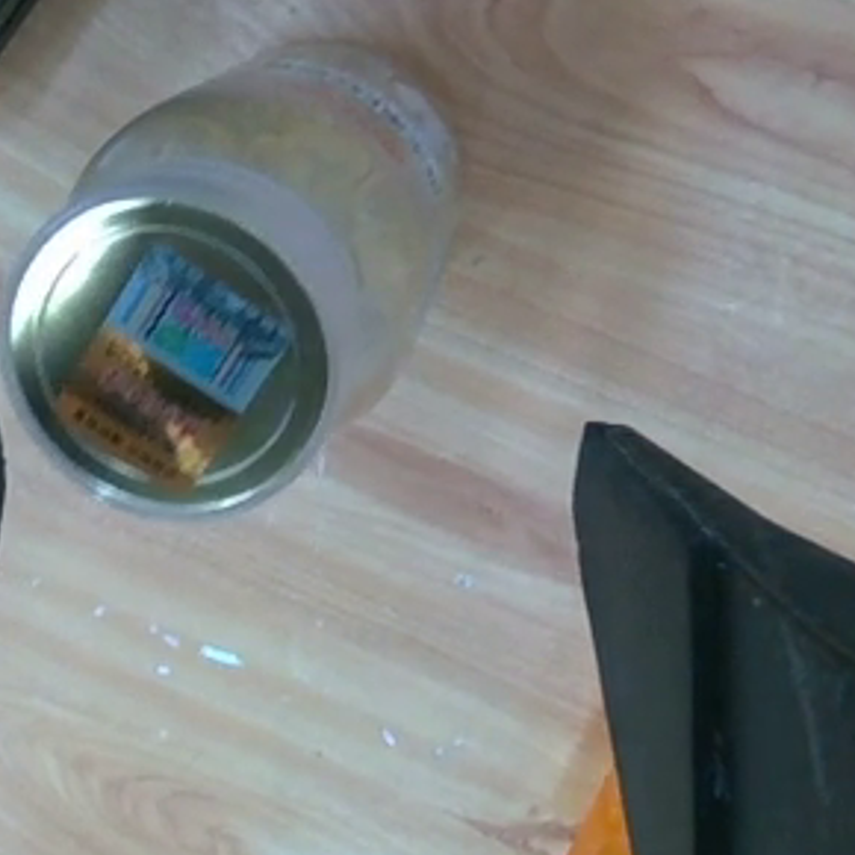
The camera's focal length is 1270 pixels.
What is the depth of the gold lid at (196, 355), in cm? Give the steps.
Actual span ≈ 3.7 cm
Edge pixels: (7, 355), (325, 355)
Span in pixels = 325 - 7 = 318 px
Distance = focal length * actual span / span in pixels = 1270 * 3.7 / 318 = 14.8 cm
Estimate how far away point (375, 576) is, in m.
0.25
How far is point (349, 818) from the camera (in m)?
0.27
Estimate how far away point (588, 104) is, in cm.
21.7
